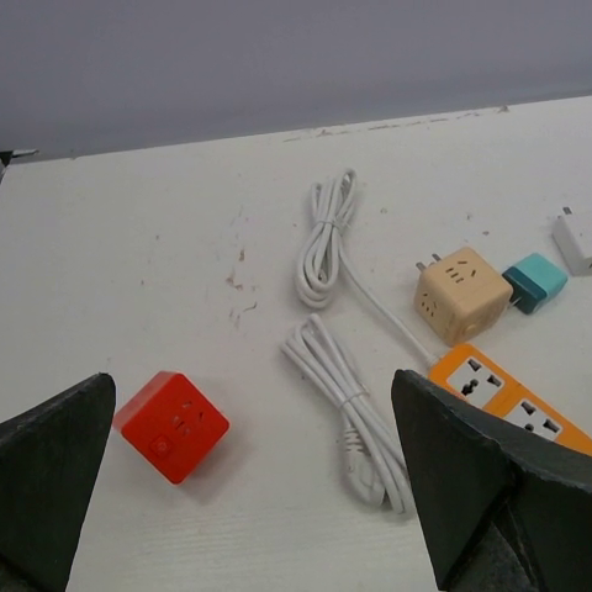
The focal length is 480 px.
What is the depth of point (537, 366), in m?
0.41
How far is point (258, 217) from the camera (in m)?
0.54
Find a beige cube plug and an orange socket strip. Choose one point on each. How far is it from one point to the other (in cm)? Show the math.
Beige cube plug: pixel (463, 295), depth ≈ 39.2 cm
Orange socket strip: pixel (465, 370), depth ≈ 38.2 cm
Offset across the image ≈ 6.0 cm
Depth offset = 39.2 - 38.2 = 1.0 cm
Straight-line distance = √(offset across the image² + depth offset²) = √(6.0² + 1.0²) = 6.1 cm
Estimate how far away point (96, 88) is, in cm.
59.2
